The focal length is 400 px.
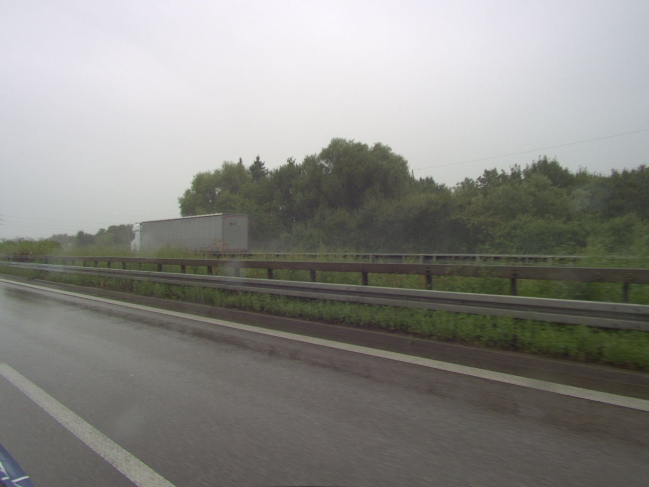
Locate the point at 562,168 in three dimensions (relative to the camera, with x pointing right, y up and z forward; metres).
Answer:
(28.92, 8.94, 50.50)

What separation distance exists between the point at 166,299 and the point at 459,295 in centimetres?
823

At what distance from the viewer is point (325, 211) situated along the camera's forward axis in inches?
1766

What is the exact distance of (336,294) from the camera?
7782 millimetres

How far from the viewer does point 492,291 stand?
20.5ft

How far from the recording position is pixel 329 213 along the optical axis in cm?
4500

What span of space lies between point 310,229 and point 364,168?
933 cm

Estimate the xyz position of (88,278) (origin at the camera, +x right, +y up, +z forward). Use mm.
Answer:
(-9360, -1352, 15674)

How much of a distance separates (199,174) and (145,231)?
2447 centimetres

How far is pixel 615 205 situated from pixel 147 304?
49.2m

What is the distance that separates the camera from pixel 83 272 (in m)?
16.2

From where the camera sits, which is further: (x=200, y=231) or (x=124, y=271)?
(x=200, y=231)

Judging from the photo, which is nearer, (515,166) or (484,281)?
(484,281)

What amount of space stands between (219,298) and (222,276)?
0.61m

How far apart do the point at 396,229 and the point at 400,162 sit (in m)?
16.2

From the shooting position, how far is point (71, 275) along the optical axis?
16.9 m

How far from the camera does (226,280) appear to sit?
32.4 ft

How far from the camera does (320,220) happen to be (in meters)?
43.7

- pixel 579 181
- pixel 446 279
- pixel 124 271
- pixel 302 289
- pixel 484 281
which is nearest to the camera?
pixel 484 281

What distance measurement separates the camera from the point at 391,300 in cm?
698

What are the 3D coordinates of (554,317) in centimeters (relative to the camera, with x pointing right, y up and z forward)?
(304, -95, 550)

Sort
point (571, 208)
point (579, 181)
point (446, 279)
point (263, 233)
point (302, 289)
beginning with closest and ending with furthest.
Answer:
point (446, 279) < point (302, 289) < point (263, 233) < point (571, 208) < point (579, 181)

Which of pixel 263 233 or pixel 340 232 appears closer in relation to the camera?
pixel 263 233
